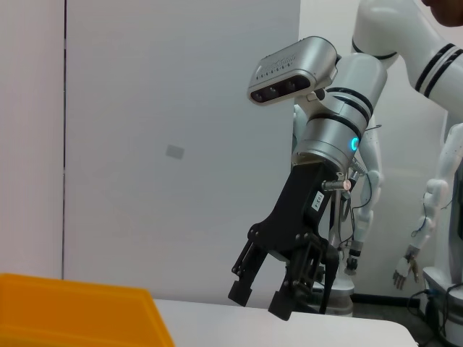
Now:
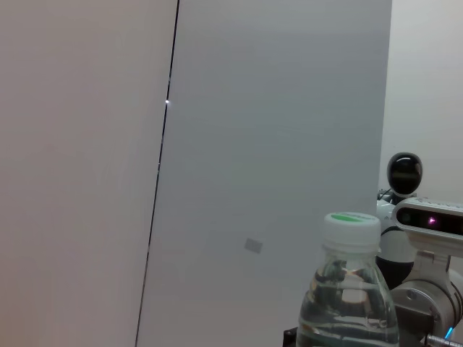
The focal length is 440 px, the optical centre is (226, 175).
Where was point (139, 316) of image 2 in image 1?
[63, 230]
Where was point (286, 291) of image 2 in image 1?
[210, 193]
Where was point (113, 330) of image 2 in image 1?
[35, 247]
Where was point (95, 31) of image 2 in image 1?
out of view
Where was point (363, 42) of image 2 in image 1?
out of view
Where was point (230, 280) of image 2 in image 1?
[154, 188]
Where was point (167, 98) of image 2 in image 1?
out of view
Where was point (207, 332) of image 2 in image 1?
[135, 239]
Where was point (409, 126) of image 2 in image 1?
[333, 26]
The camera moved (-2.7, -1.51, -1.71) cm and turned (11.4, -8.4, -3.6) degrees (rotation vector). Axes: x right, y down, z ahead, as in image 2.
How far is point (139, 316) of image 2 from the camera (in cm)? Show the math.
Same point in image 1: (63, 230)
Lens distortion: small
With the camera's turn undone = (63, 230) rotated by (-11.4, 8.4, 3.6) degrees = (122, 309)
Disparity in x = 122 - 139 = -17 px
Pixels from centre = 122 - 226 = -104 px
Depth = (focal length * move right - pixels from centre * move ahead) / disparity = (440 * (-2.7) - (-104) * (-1.71)) / (-17) = (-1188 - 177.84) / (-17) = -1365.84 / (-17) = 80.3 cm
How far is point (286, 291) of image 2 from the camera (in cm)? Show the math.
Same point in image 1: (210, 193)
Lens distortion: small
With the camera's turn undone = (210, 193) rotated by (-11.4, 8.4, 3.6) degrees = (271, 284)
Disparity in x = 271 - 286 = -15 px
Pixels from centre = 271 - 226 = 45 px
Depth = (focal length * move right - pixels from centre * move ahead) / disparity = (440 * (-2.7) - 45 * (-1.71)) / (-15) = (-1188 - (-76.95)) / (-15) = -1111.05 / (-15) = 74.1 cm
